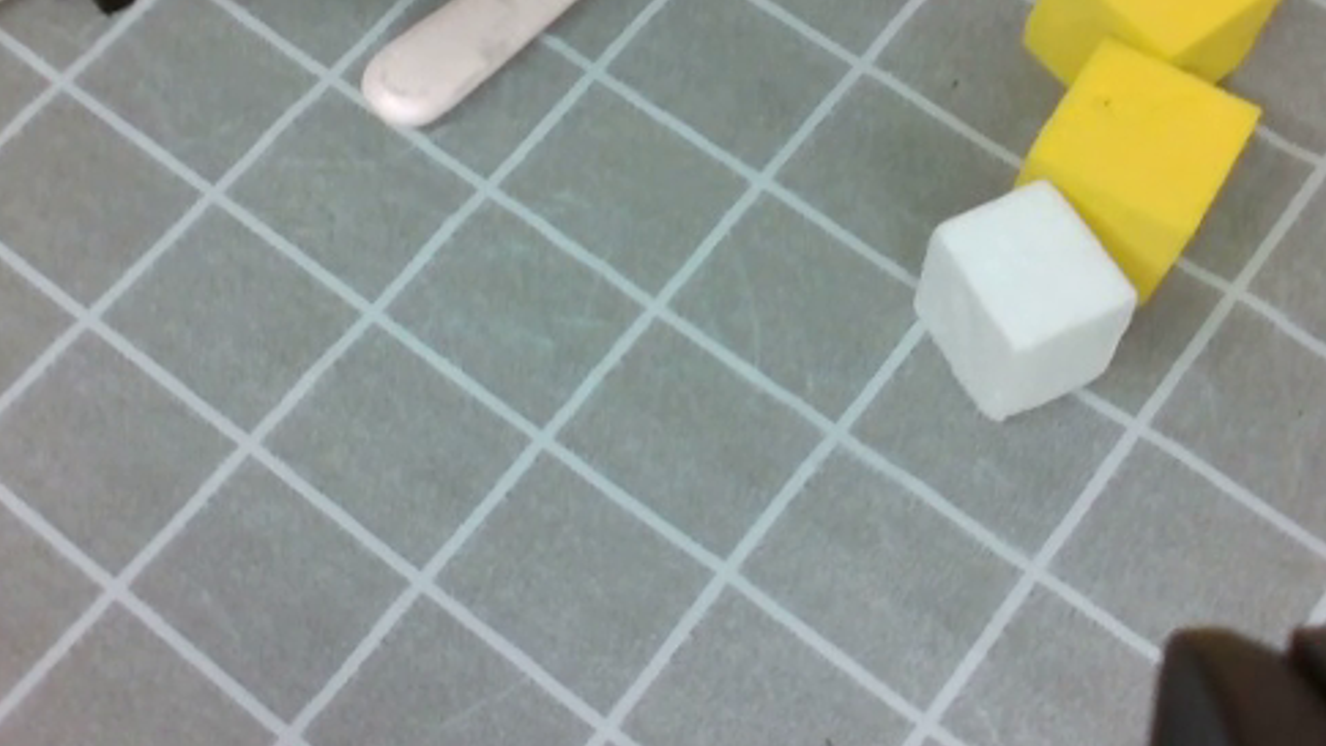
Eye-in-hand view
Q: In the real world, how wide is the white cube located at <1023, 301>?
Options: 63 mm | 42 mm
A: 42 mm
